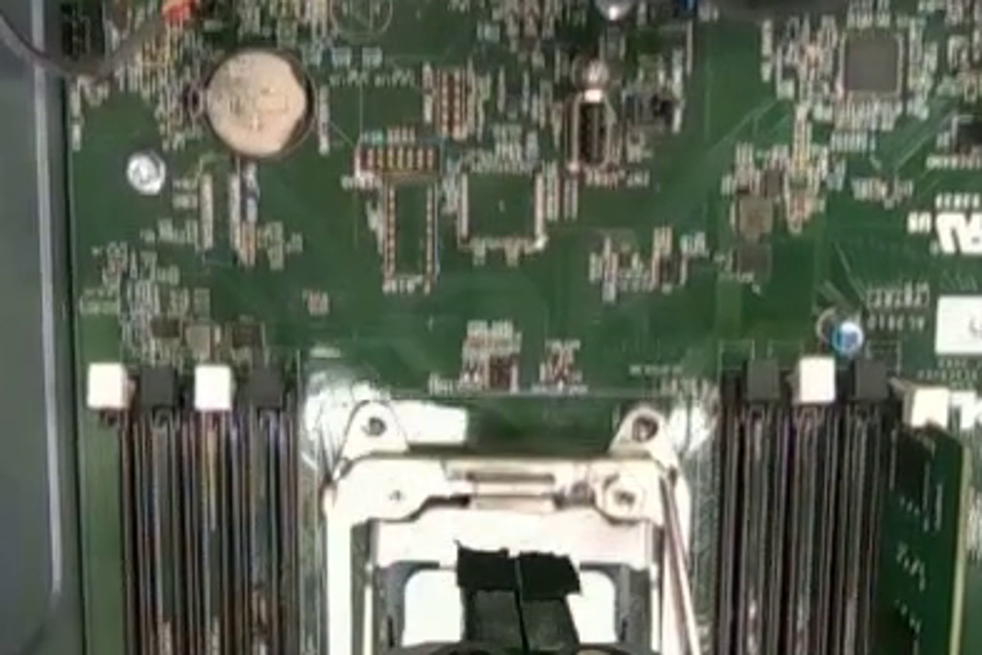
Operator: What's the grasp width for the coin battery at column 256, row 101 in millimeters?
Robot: Around 22 millimeters
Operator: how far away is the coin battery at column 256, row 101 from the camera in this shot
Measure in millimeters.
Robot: Around 195 millimeters
